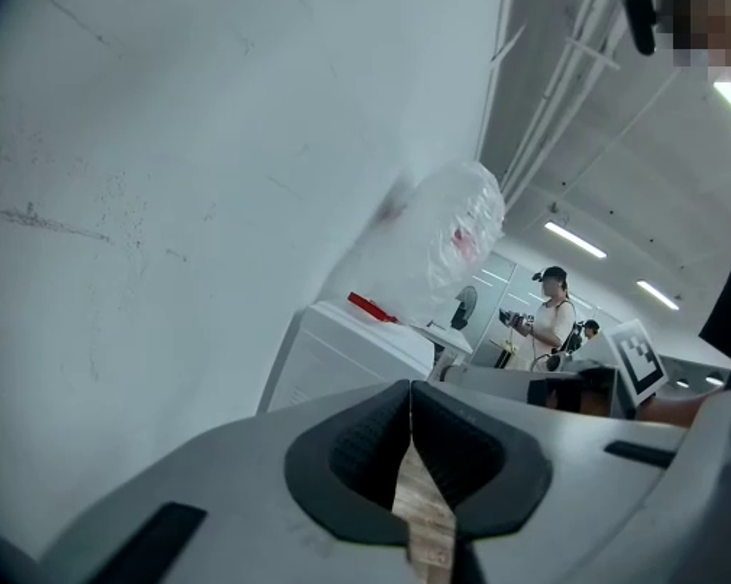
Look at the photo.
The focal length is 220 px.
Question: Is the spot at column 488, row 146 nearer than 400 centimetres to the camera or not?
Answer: yes

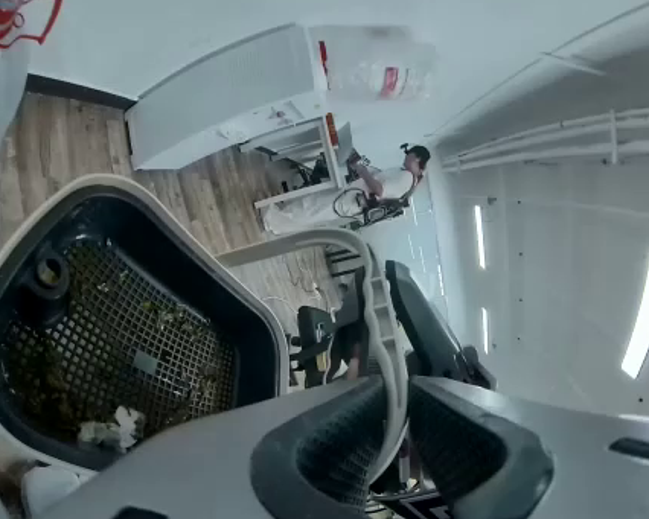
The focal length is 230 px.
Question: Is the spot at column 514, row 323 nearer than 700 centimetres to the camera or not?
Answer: yes

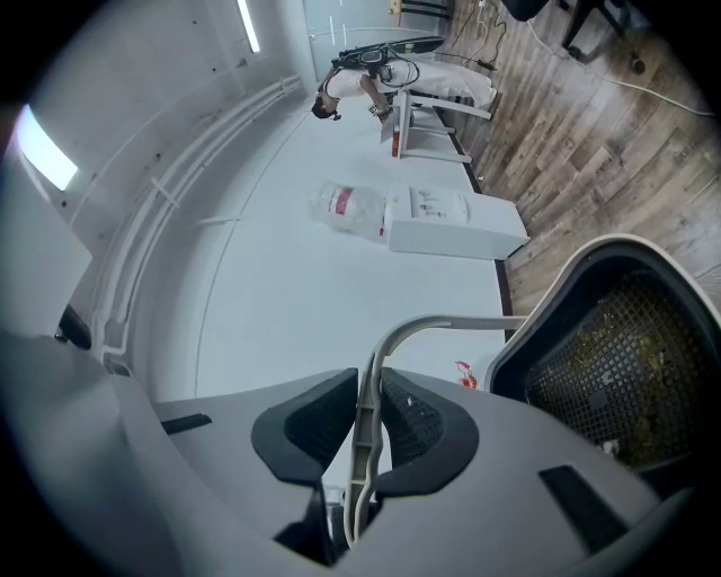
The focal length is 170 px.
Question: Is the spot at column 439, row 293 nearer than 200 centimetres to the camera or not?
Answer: yes

